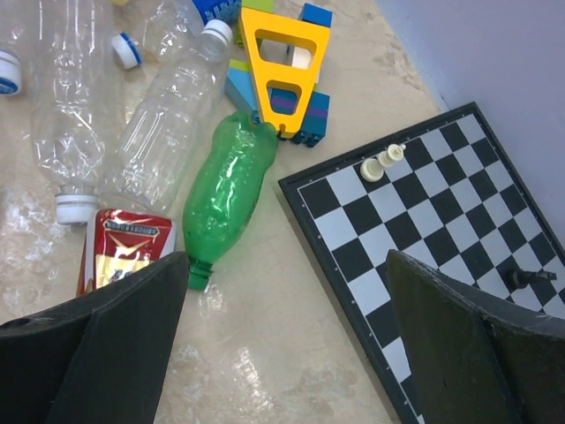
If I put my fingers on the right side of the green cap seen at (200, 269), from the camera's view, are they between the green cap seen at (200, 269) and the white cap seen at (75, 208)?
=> no
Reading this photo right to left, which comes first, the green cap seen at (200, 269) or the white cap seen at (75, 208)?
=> the green cap
